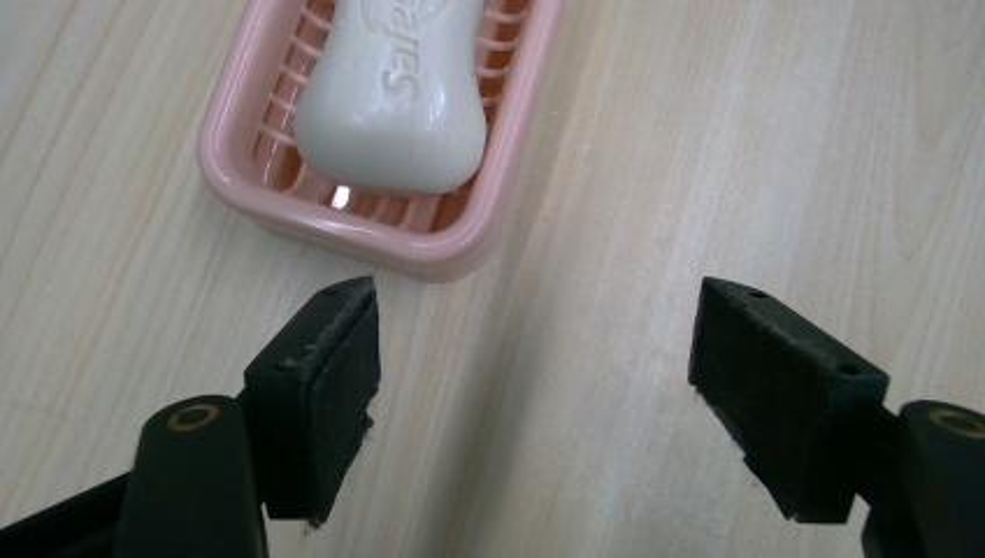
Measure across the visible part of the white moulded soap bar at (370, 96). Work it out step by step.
Actual span: about 4.4 cm
Edge pixels: (303, 96), (477, 96)
Span in the image = 477 - 303 = 174 px
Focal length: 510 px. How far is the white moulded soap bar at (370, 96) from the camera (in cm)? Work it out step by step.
Distance = focal length * actual span / span in the image = 510 * 4.4 / 174 = 12.9 cm
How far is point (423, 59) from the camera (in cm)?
12.4
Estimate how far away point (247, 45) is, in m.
0.142
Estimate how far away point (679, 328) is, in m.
0.167
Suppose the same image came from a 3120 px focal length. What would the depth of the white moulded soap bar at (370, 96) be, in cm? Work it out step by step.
Distance = focal length * actual span / span in the image = 3120 * 4.4 / 174 = 78.9 cm
